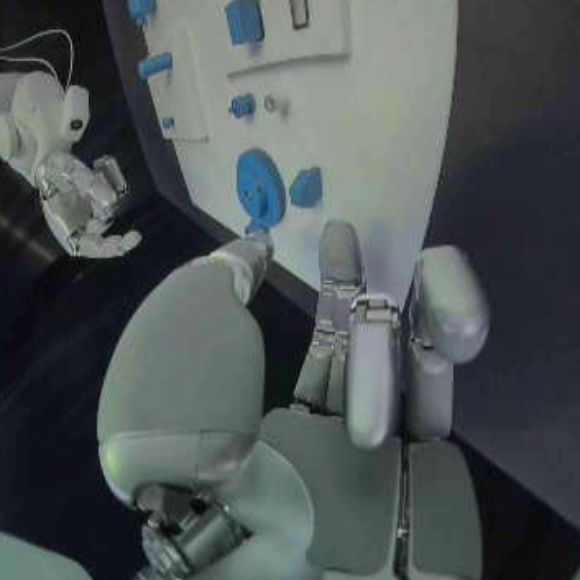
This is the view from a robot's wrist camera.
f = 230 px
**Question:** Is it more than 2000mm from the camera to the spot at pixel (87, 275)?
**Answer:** no

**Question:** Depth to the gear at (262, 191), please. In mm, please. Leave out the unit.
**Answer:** 189

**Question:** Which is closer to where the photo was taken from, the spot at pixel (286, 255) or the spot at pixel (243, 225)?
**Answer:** spot at pixel (286, 255)

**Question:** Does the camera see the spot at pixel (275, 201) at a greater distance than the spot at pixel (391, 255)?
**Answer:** yes

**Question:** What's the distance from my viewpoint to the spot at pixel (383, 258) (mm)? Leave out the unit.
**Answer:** 152

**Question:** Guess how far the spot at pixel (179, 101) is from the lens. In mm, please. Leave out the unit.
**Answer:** 212

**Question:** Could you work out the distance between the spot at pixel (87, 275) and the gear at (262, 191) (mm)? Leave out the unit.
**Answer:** 1246

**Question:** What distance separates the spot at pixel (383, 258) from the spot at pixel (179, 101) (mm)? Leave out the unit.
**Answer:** 269

